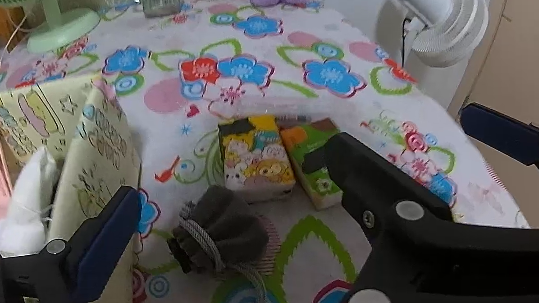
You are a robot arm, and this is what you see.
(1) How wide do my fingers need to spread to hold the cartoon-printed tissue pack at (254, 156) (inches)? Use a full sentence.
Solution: The cartoon-printed tissue pack at (254, 156) is roughly 2.0 inches across.
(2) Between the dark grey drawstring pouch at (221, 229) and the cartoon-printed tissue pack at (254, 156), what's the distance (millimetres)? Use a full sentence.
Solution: From the dark grey drawstring pouch at (221, 229) to the cartoon-printed tissue pack at (254, 156) it is 72 millimetres.
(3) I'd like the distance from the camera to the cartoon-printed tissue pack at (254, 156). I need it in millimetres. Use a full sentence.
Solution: In camera coordinates, the cartoon-printed tissue pack at (254, 156) has a depth of 215 millimetres.
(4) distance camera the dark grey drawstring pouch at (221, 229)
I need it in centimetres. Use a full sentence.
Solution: The dark grey drawstring pouch at (221, 229) sits 15.6 centimetres from the camera.
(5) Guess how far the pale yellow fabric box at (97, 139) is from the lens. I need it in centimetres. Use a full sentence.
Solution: The pale yellow fabric box at (97, 139) lies at roughly 14.2 centimetres from the camera.
